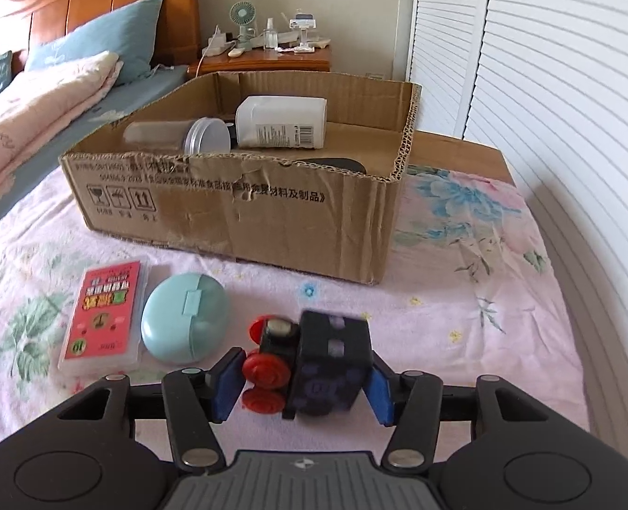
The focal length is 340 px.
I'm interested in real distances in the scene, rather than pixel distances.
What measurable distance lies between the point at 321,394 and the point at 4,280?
11.64 inches

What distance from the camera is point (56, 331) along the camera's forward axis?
0.603 ft

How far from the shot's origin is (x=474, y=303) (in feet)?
0.668

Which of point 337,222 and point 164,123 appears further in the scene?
point 164,123

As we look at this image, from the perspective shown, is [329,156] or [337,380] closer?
[337,380]

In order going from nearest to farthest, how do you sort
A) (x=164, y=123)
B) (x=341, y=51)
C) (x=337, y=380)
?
(x=337, y=380), (x=164, y=123), (x=341, y=51)

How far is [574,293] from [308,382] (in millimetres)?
385

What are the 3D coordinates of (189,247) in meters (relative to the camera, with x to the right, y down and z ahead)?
(-0.087, -0.006, 0.235)

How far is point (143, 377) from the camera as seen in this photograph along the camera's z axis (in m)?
0.167

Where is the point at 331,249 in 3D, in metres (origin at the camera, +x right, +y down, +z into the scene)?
(0.010, -0.003, 0.200)

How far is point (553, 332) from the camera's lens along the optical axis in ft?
0.595

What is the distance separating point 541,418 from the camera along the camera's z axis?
6.2 centimetres

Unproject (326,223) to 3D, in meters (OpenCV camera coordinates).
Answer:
(0.007, -0.017, 0.188)

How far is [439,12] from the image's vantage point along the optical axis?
836 mm

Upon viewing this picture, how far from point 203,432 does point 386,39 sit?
1559mm

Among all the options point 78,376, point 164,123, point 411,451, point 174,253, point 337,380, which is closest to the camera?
point 411,451

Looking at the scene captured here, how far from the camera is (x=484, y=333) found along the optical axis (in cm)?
18.7

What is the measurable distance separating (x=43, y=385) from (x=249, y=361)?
0.149 meters

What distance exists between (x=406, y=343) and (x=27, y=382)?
0.238m

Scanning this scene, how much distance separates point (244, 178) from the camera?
18.3 centimetres

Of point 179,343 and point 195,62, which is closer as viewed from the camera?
point 179,343

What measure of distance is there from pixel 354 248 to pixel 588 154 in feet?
1.130

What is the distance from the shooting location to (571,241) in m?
0.348
